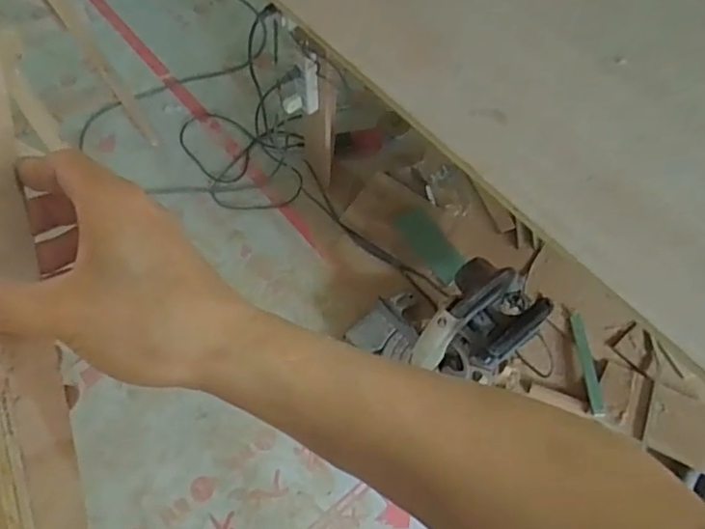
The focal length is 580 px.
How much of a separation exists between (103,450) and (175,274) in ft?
4.134

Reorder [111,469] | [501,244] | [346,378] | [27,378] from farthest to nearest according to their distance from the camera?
1. [501,244]
2. [111,469]
3. [27,378]
4. [346,378]

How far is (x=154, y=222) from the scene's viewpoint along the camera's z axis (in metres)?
0.252

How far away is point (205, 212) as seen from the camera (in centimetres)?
165.2

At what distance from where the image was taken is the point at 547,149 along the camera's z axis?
2.981 ft

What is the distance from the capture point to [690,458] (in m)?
1.241

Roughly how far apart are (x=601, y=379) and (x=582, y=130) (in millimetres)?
710

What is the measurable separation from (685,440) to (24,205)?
4.484 feet

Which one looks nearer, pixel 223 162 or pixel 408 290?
pixel 408 290

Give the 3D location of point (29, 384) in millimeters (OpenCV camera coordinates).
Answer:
(-158, 59, 282)

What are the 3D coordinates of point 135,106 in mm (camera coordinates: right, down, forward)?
(-625, -454, 1662)

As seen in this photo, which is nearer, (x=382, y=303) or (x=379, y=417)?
(x=379, y=417)

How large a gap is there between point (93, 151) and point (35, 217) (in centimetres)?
161.3

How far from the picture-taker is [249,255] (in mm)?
1578

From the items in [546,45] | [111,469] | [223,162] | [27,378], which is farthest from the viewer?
[223,162]

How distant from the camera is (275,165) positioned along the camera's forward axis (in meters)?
1.641

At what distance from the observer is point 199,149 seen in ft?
5.681

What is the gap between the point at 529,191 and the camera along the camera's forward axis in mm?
919

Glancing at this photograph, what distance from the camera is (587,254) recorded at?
79.6cm

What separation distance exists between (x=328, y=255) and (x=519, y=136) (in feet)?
2.344

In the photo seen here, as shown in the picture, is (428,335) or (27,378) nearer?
(27,378)

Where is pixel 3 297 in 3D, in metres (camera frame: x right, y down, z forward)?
(-0.147, 0.014, 0.243)

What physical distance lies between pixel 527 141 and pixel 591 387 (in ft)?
2.215
